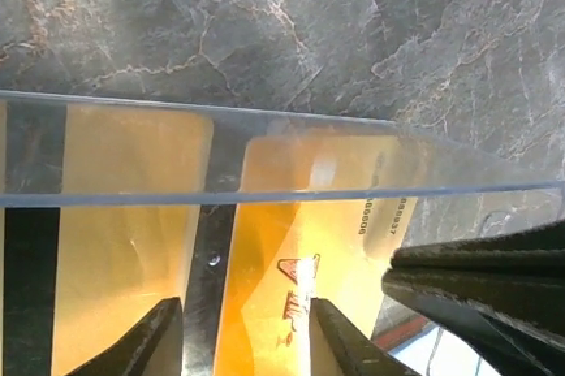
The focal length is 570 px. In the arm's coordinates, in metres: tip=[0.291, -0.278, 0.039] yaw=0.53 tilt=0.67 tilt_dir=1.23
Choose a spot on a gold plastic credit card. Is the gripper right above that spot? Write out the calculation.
Gold plastic credit card: at (314, 249)
Spot straight below the gripper: (201, 270)
Offset right in the image ≈ 0.031 m
Offset up in the image ≈ 0.005 m
Image right, in the arm's axes = (cos(yaw), sin(yaw)) = (cos(0.53), sin(0.53)) = (0.863, 0.506)
Image up, in the arm's axes = (-sin(yaw), cos(yaw)) = (-0.506, 0.863)
Move = offset right × image right + offset up × image up = 0.031 × (0.863, 0.506) + 0.005 × (-0.506, 0.863) = (0.024, 0.020) m
Goal = tip + move = (0.291, -0.278) + (0.024, 0.020) = (0.315, -0.258) m
Length of the move = √(0.024² + 0.020²) = 0.031 m
Lined up (within 0.02 m)? 0.031 ≥ 0.02, so no
